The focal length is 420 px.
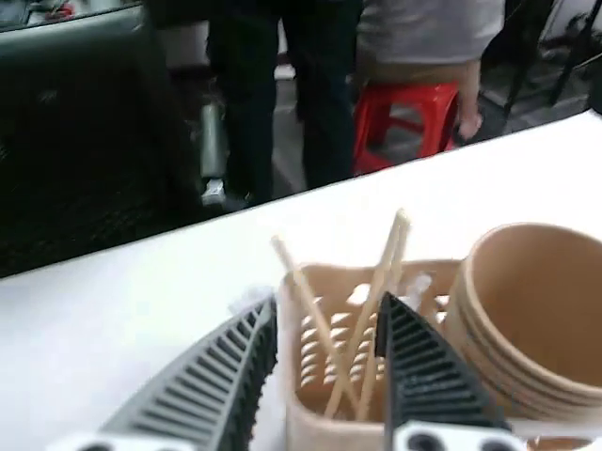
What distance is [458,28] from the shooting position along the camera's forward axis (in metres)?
1.07

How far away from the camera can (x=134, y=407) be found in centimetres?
8.4

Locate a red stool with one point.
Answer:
(409, 113)

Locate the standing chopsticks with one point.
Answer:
(376,292)

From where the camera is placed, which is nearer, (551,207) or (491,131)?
(551,207)

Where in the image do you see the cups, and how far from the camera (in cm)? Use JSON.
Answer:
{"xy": [536, 311], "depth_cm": 20.2}

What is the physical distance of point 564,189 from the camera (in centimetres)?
46.7

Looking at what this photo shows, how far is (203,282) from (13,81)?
24.2cm

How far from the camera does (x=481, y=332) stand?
5.99 inches

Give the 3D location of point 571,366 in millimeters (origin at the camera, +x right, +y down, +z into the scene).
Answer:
(120, 63, 189)

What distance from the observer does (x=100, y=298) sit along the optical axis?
1.200 feet

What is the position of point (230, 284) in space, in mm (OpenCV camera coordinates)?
(-63, 51, 377)

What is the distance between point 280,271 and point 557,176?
33.6cm

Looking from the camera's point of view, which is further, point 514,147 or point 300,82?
point 300,82

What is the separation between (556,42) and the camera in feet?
6.95

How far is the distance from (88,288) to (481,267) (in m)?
0.32

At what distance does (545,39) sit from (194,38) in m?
1.69

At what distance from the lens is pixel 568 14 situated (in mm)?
2019

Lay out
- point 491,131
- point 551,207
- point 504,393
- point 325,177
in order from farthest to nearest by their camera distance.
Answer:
1. point 491,131
2. point 325,177
3. point 551,207
4. point 504,393

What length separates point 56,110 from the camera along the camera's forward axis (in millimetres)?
408
